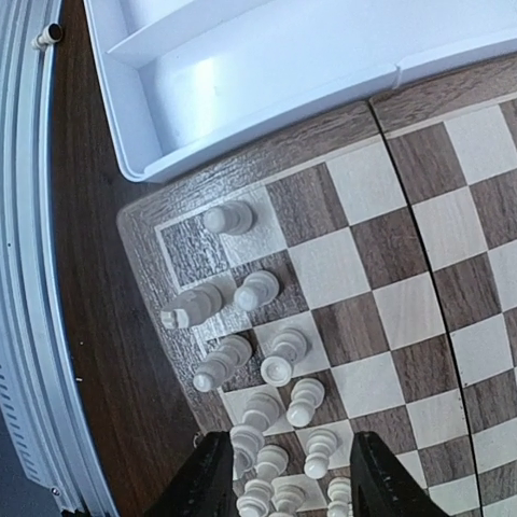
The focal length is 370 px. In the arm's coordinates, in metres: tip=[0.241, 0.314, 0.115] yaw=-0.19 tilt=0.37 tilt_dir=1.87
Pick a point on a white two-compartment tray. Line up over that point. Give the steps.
White two-compartment tray: pixel (201, 75)
Going straight down, the gripper lands at: (320, 355)
Gap right in the image ≈ -0.064 m
Gap up in the image ≈ 0.148 m
Image right, in the arm's axes = (cos(yaw), sin(yaw)) = (cos(-0.19), sin(-0.19)) = (0.982, -0.189)
Image up, in the arm's axes = (-sin(yaw), cos(yaw)) = (0.189, 0.982)
Move = gap right * image right + gap up * image up = -0.064 * (0.982, -0.189) + 0.148 * (0.189, 0.982) = (-0.035, 0.157) m
Target = tip + move = (0.241, 0.314) + (-0.035, 0.157) = (0.206, 0.471) m
Distance to move = sqrt((-0.035)^2 + 0.157^2) = 0.161 m
Lined up to begin with (within 0.02 m)? 0.161 >= 0.02, so no
